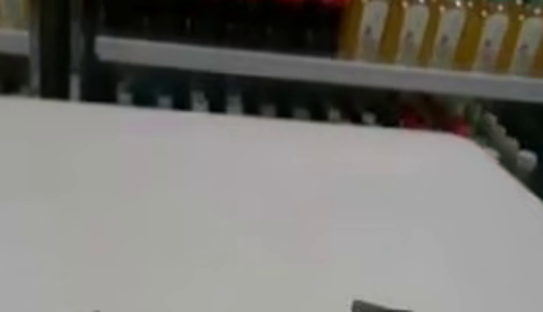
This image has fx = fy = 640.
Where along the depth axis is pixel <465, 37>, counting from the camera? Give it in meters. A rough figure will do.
approximately 1.17 meters
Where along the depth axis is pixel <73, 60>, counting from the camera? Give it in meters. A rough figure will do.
approximately 0.99 meters
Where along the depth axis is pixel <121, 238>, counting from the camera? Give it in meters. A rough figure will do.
approximately 0.42 meters
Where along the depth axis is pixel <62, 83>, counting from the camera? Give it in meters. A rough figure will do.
approximately 1.00 meters
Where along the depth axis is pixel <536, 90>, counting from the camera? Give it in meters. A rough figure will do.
approximately 1.19 meters
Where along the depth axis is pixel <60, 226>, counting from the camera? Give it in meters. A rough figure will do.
approximately 0.42 meters
